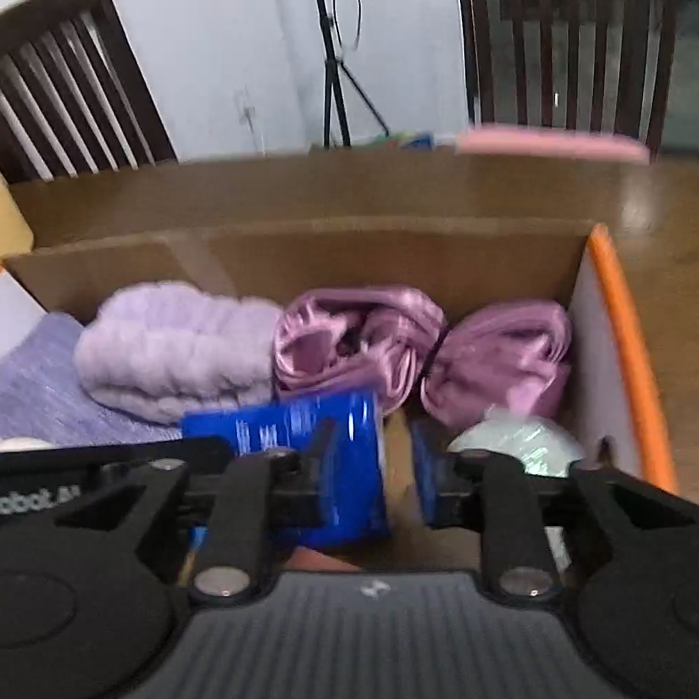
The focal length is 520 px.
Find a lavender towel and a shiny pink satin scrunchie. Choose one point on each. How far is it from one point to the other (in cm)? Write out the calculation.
Lavender towel: at (168, 351), depth ≈ 21.1 cm
Shiny pink satin scrunchie: at (373, 338), depth ≈ 20.3 cm
Difference across the image ≈ 9.0 cm
Depth difference = 21.1 - 20.3 = 0.8 cm
Total distance = √(difference across the image² + depth difference²) = √(9.0² + 0.8²) = 9.0 cm
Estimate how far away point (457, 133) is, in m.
1.745
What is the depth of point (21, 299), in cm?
26.0
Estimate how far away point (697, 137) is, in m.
1.628
